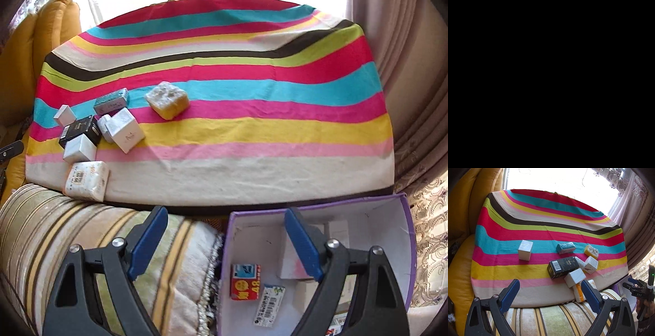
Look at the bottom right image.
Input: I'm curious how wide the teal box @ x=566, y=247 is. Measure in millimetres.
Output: 37 millimetres
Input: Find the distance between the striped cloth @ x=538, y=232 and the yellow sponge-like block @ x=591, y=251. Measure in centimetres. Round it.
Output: 23 centimetres
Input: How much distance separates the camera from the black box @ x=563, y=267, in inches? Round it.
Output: 8 inches
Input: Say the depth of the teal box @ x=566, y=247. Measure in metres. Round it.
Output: 0.26 metres
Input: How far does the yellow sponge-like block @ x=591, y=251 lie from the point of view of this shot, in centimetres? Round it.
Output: 29 centimetres
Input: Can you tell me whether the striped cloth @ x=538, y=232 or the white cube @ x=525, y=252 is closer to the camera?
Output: The white cube
